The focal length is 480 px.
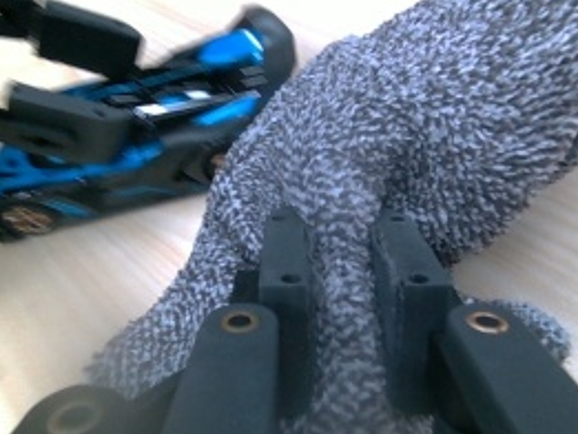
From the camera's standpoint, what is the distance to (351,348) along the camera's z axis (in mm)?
82

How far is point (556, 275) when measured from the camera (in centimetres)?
13.8

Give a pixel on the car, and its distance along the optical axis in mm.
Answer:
[142,140], 180 mm

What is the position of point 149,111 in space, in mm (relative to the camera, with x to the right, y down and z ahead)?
(-52, -39, 180)

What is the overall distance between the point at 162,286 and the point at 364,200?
103 mm

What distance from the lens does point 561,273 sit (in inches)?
5.45

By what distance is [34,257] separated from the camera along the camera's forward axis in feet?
0.655

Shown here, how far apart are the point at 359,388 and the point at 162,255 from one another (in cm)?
11.9

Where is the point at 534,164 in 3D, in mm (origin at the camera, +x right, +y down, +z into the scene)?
(46, -10, 89)

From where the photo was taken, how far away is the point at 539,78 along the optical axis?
89 mm

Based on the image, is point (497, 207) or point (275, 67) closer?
point (497, 207)

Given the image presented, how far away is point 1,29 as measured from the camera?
0.187 meters

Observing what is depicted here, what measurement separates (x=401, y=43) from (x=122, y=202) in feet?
0.413

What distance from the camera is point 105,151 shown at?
0.171 metres

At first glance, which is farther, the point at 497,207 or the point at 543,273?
the point at 543,273

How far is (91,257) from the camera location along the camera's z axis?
0.191 m

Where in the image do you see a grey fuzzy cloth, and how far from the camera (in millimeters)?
(444,140), 95 millimeters

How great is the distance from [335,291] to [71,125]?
11.7 cm
